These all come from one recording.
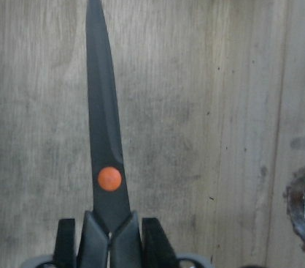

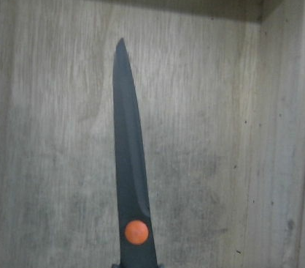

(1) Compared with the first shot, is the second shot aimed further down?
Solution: No.
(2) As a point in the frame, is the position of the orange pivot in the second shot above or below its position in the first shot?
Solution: Below.
